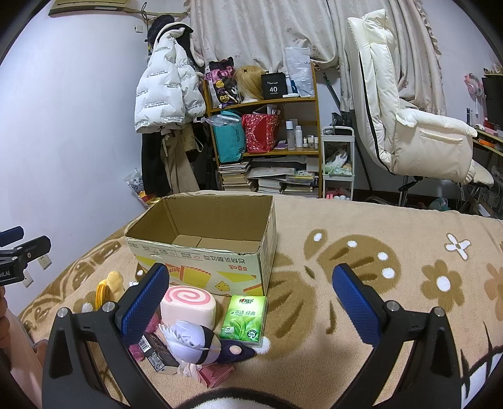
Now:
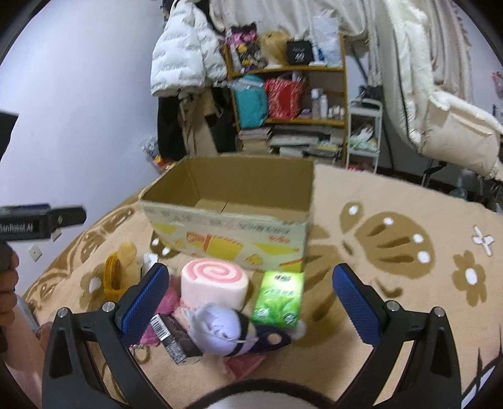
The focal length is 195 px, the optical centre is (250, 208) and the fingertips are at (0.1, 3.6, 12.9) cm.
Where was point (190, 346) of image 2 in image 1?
[169, 359]
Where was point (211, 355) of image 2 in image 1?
[186, 366]
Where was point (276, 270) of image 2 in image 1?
[241, 294]
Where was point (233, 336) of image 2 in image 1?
[198, 344]
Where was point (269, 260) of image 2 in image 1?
[235, 286]
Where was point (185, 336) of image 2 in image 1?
[165, 350]
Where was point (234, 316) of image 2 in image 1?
[200, 329]
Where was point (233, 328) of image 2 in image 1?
[198, 338]
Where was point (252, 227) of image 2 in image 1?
[215, 258]
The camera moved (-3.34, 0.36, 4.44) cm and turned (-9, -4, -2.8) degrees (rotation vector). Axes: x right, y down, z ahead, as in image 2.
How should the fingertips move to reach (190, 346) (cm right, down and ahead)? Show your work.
Match in image 1: (169, 359)
Lens distortion: too large to triangulate
Estimated depth ≈ 16.8 cm
Right of the camera ≈ -6.7 cm
Down from the camera ≈ 15.3 cm
From the fingertips = (right, down, depth) − fingertips = (-6.7, 15.3, 16.8) − (0.1, 3.6, 12.9) = (-6.8, 11.7, 3.9) cm
Would the fingertips close on that exact spot? no
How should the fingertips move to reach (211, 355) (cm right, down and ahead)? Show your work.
Match in image 1: (186, 366)
Lens distortion: too large to triangulate
Estimated depth ≈ 16.5 cm
Right of the camera ≈ -4.3 cm
Down from the camera ≈ 16.1 cm
From the fingertips = (right, down, depth) − fingertips = (-4.3, 16.1, 16.5) − (0.1, 3.6, 12.9) = (-4.4, 12.5, 3.6) cm
Would the fingertips close on that exact spot? no
